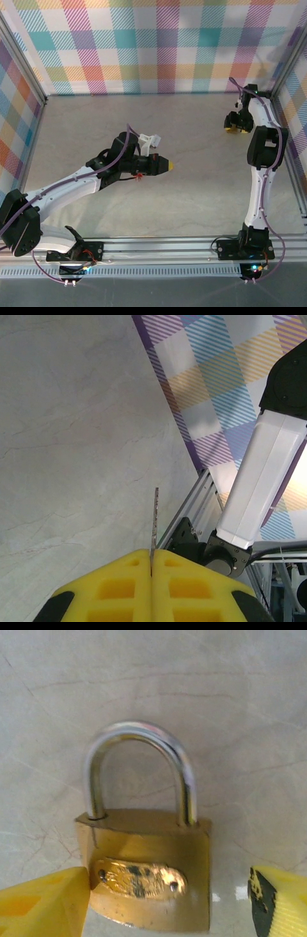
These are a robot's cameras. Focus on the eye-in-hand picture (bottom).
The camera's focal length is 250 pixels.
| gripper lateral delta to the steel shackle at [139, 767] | 0.010 meters to the left |
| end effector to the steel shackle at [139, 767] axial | 0.013 meters |
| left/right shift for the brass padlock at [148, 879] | 0.007 meters to the left |
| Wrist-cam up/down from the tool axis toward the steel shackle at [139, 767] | Up |
